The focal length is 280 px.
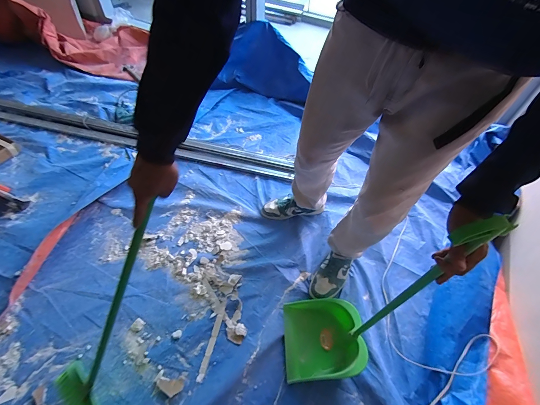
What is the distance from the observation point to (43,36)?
79.18 inches

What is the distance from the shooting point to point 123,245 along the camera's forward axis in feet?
3.837

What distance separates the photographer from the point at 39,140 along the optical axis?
156.1 cm

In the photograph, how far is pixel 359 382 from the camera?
2.924 feet

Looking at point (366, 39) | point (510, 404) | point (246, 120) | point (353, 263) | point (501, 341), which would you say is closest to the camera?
point (366, 39)

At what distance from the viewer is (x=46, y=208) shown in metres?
1.262

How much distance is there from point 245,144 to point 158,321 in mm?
996

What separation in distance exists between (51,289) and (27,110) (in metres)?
1.296

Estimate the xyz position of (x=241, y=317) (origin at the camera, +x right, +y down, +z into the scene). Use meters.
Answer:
(-0.103, 0.414, 1.002)

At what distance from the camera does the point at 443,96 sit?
0.489 meters

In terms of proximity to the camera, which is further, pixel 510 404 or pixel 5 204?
pixel 5 204

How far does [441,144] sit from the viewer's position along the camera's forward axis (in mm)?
520

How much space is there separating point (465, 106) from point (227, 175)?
3.643 feet

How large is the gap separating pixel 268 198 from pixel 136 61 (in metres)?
1.644

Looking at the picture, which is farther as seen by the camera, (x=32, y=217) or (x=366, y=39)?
(x=32, y=217)

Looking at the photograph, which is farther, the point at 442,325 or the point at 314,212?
the point at 314,212

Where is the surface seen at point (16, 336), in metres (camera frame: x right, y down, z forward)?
(-0.862, 0.456, 0.946)

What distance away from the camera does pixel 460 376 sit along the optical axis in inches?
32.80

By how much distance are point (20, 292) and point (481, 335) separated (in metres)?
1.612

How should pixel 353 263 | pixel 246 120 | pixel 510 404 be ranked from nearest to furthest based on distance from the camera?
pixel 510 404, pixel 353 263, pixel 246 120

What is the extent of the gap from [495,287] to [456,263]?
2.545 ft

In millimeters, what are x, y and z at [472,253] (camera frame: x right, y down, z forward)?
(315, 80, 433)

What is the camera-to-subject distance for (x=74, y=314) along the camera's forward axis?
99.3 centimetres
